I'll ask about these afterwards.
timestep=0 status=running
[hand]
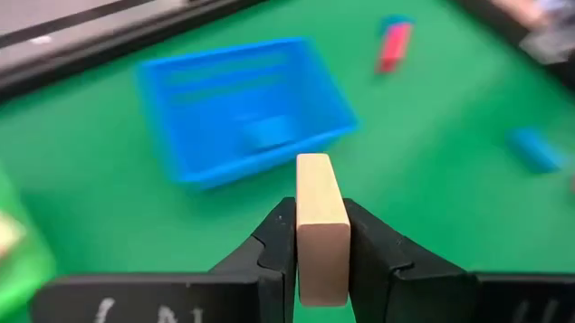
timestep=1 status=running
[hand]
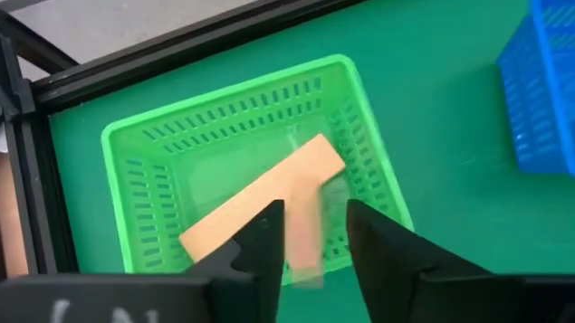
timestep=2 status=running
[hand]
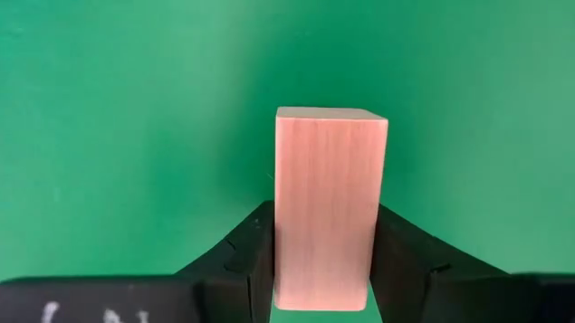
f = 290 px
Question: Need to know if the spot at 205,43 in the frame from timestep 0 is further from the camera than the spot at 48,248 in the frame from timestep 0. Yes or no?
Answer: yes

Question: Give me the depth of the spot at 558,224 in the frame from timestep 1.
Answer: about 19.3 centimeters

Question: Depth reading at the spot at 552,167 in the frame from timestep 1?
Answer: about 16.5 centimeters

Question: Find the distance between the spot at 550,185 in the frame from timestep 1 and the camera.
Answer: about 19.9 centimeters

